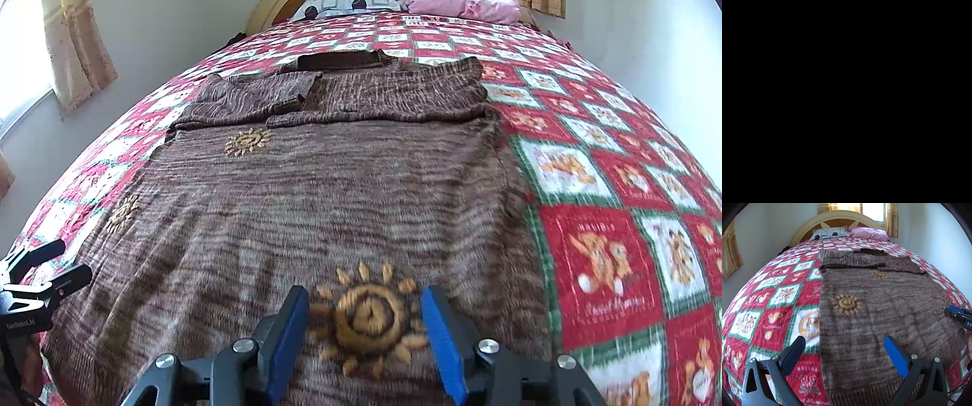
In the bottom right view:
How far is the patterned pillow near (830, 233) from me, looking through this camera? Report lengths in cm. About 108.7 centimeters
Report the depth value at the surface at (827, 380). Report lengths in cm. About 8.8 centimeters
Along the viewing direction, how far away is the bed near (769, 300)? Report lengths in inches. About 7.7 inches
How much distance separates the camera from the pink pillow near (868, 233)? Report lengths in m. About 1.034 meters
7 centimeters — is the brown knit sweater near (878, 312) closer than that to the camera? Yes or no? No
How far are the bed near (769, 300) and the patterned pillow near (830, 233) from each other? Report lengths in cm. About 142.2 centimeters
